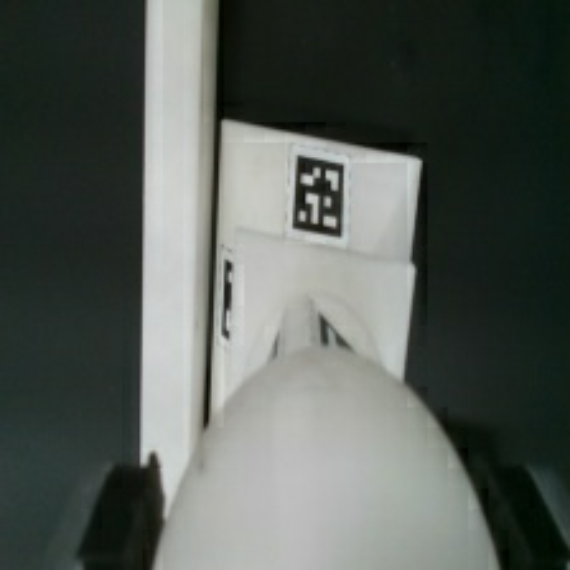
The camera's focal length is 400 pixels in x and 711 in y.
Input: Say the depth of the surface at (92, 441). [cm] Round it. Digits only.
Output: 20
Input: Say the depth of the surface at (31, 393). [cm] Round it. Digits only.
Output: 20
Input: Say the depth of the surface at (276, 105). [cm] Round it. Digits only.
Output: 18
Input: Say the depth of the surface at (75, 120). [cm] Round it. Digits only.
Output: 18
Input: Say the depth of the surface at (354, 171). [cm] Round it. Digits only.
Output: 17
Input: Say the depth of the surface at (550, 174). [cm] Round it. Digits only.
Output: 18
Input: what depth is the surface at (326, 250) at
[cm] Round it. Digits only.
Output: 12
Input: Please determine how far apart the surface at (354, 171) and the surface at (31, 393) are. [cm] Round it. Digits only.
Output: 17
